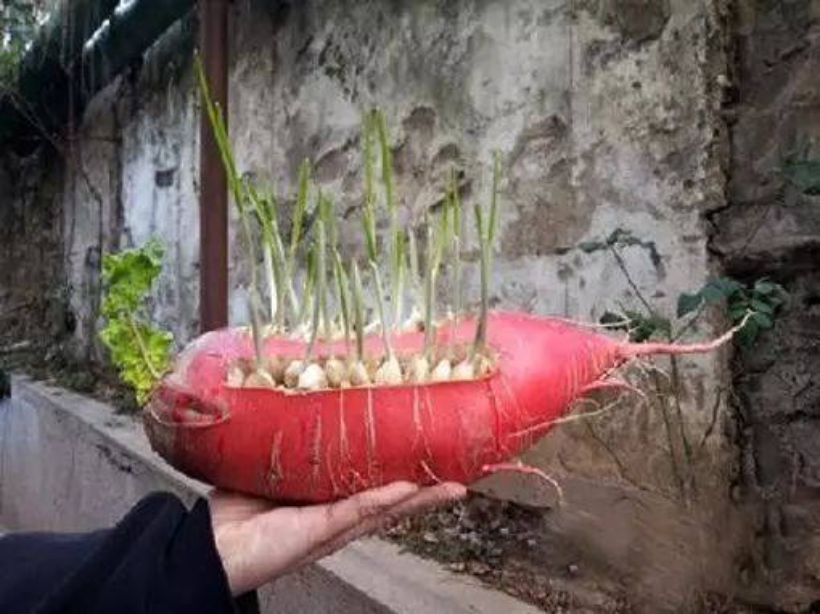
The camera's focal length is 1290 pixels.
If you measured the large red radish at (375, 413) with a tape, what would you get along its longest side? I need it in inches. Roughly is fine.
15 inches.
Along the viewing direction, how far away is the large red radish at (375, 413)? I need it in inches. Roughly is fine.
33 inches.
